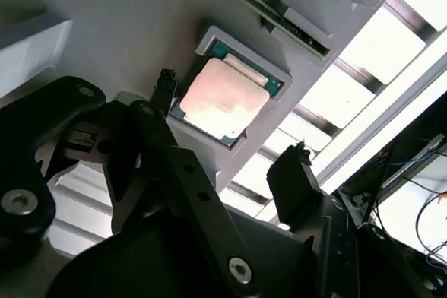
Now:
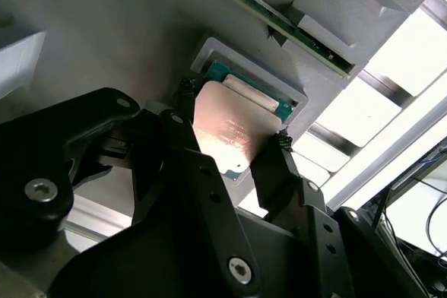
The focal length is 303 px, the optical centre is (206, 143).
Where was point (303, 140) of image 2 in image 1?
[289, 120]
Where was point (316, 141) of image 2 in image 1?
[301, 121]
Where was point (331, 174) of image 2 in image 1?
[316, 153]
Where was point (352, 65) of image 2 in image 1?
[328, 50]
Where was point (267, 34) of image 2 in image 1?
[259, 24]
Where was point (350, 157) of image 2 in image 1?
[332, 138]
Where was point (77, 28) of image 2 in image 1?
[100, 17]
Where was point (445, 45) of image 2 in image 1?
[408, 38]
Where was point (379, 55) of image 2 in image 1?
[354, 45]
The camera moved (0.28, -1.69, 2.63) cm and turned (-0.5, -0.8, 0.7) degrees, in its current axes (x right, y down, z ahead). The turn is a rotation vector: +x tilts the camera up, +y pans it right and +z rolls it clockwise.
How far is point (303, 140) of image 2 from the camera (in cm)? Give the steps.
In image 1: (289, 120)
Lens distortion: small
With the camera's turn undone = (289, 120) rotated by (0.5, 0.8, -0.7) degrees = (293, 116)
Parallax in y = 116 − 140 = -24 px
Pixels from centre = 116 − 143 = -27 px
Depth = (focal length × move down − pixels from centre × move ahead) / parallax = (303 × (-1.69) − (-27) × 2.63) / (-24) = (-512.07 − (-71.01)) / (-24) = -441.06 / (-24) = 18.4 cm
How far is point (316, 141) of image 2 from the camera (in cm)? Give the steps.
In image 1: (301, 121)
Lens distortion: small
With the camera's turn undone = (301, 121) rotated by (0.5, 0.8, -0.7) degrees = (305, 117)
Parallax in y = 117 − 141 = -24 px
Pixels from centre = 117 − 143 = -26 px
Depth = (focal length × move down − pixels from centre × move ahead) / parallax = (303 × (-1.69) − (-26) × 2.63) / (-24) = (-512.07 − (-68.38)) / (-24) = -443.69 / (-24) = 18.5 cm
